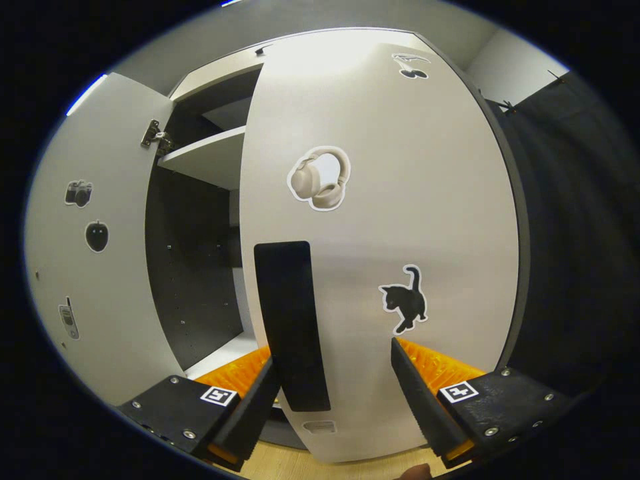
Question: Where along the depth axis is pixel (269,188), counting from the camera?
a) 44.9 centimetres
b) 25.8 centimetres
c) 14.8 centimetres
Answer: c

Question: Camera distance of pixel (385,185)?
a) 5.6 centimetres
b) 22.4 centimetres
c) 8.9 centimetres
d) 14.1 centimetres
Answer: d

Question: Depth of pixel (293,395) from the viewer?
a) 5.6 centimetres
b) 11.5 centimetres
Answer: b

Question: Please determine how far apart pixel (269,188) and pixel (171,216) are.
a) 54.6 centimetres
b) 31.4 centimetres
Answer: b

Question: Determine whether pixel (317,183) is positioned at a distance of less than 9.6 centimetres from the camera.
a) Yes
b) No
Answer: b

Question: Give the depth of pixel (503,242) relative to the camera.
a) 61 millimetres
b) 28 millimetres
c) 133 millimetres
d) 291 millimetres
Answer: c

